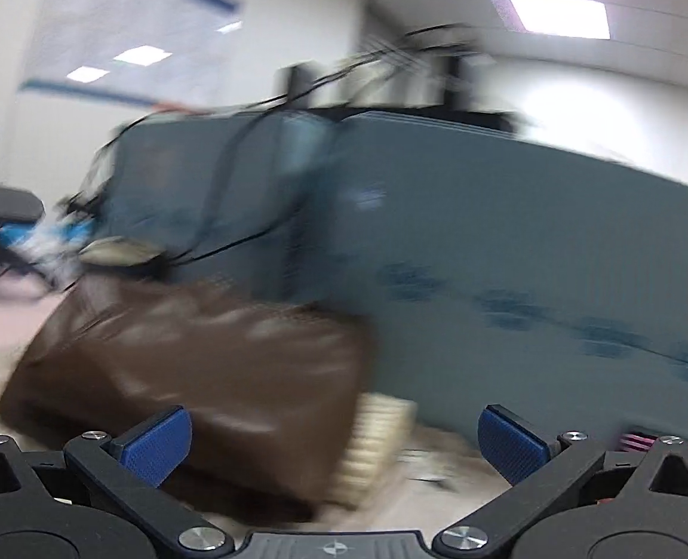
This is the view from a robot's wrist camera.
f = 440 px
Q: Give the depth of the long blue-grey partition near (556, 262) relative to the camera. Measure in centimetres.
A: 32.5 centimetres
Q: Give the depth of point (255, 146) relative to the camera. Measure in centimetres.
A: 48.8 centimetres
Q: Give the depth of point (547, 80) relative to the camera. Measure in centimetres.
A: 330.6 centimetres
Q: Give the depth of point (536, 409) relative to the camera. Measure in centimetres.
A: 33.7 centimetres
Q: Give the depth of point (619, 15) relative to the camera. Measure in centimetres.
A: 217.6 centimetres
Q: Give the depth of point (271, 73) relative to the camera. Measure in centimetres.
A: 270.8 centimetres
